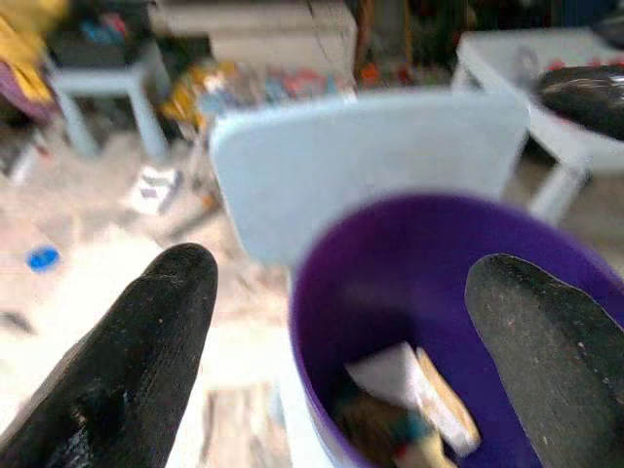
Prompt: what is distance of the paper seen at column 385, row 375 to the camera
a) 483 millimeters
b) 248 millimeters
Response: a

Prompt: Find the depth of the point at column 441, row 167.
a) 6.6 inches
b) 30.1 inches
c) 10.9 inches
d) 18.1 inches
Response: d

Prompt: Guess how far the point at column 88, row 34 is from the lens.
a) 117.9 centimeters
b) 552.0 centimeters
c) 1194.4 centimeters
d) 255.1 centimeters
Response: a

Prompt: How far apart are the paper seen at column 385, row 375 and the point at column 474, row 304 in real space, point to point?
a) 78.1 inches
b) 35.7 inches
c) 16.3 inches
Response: c

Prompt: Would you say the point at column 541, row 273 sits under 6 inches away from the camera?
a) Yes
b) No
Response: a

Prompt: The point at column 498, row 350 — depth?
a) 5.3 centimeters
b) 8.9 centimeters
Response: b

